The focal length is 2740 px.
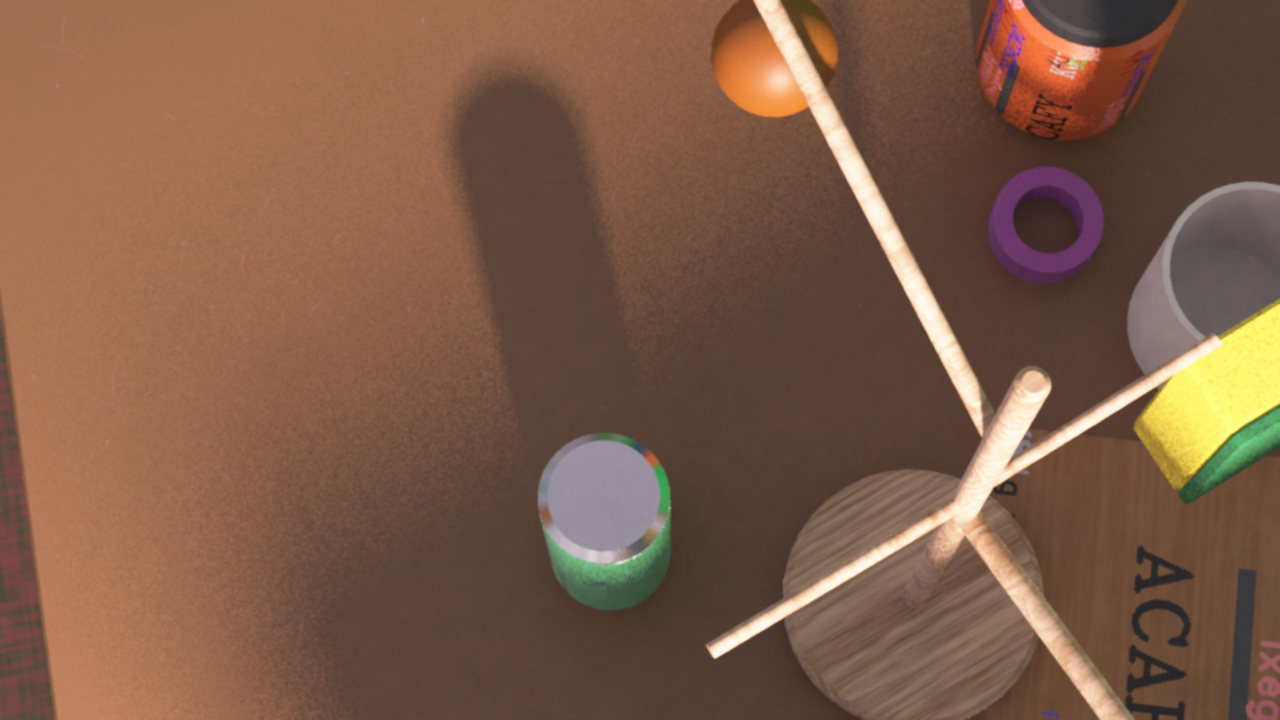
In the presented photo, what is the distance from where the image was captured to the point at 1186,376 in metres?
0.97

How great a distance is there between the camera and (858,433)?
1.23 m

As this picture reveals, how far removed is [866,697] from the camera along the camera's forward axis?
3.902ft

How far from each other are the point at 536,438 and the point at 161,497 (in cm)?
17.0

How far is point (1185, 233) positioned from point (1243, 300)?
5.6 centimetres

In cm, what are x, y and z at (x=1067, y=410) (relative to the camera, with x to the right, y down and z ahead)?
(19.3, 2.3, 123.5)

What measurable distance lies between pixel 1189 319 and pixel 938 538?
0.25 m

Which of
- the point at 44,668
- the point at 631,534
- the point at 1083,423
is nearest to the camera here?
the point at 1083,423

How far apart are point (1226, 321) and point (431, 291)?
36.1 centimetres

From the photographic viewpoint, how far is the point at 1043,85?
119.9 cm

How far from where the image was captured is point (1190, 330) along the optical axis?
1.15 meters

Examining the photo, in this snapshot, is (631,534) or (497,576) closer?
(631,534)

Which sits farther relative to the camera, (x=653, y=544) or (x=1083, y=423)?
(x=653, y=544)

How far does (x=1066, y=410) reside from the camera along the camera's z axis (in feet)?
4.05

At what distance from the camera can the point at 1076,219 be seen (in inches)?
49.36

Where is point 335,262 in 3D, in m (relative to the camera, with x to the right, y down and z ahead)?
(-0.139, -0.045, 1.256)

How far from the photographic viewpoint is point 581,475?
109.4 cm

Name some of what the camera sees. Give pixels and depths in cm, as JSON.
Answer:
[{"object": "ball", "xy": [762, 61], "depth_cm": 86.8}]
